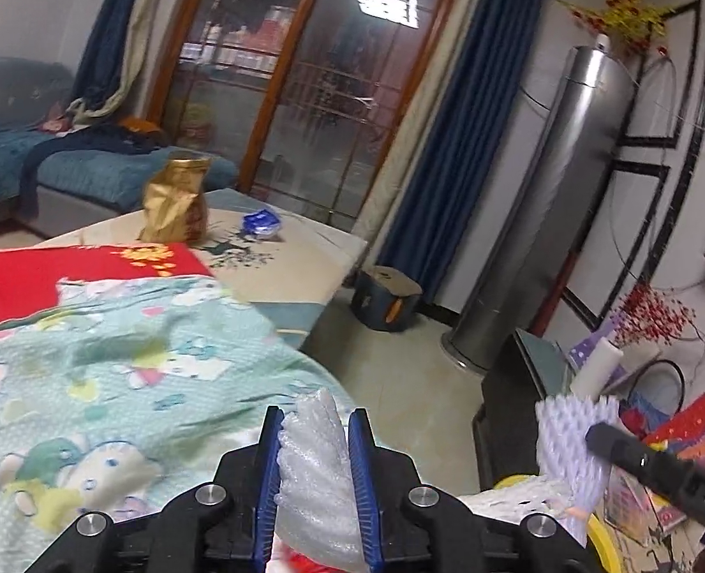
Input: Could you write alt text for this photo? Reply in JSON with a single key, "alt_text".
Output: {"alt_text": "A gripper holds a piece of white foam netting in a living room, with a cartoon-print cloth, a gold bag, blue curtains and a tall silver cylindrical unit in view."}
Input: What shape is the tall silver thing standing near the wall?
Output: It is a tall, upright cylinder.
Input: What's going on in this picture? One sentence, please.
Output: A two-jawed gripper is holding white foam netting in a tilted view of a home living room with a cloth-covered surface, a blue sofa and dark blue curtains.
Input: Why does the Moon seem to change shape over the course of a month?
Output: As the Moon orbits Earth, we see different amounts of its sunlit side.
Input: Is it the case that the cartoon-print sheet near [0, 403] is closer to the camera than the gold bag near [175, 202]? True or false?
Output: true
